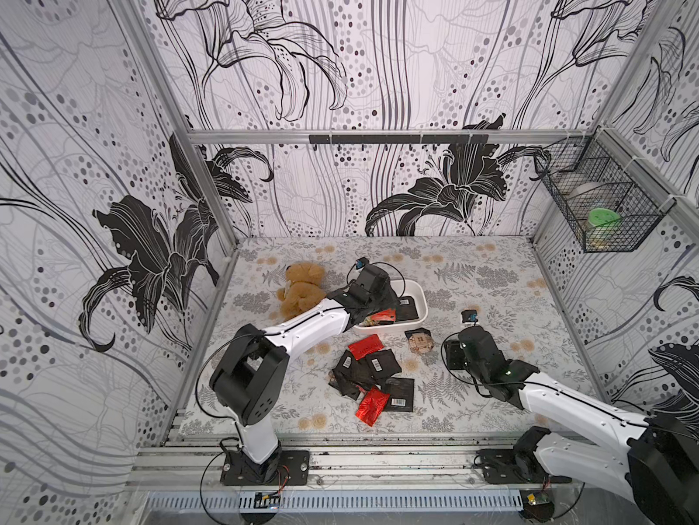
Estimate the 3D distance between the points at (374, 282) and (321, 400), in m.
0.384
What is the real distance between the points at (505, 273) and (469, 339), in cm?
56.6
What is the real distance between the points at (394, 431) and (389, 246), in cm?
64.1
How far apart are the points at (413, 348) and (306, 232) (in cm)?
61.7
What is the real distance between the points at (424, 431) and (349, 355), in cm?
27.7
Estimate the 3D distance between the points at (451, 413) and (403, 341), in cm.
23.7
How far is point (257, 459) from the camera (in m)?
0.621
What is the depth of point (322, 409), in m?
0.844
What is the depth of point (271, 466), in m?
0.661
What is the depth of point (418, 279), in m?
1.120
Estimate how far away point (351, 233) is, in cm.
125.6
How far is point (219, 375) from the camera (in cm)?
49.1
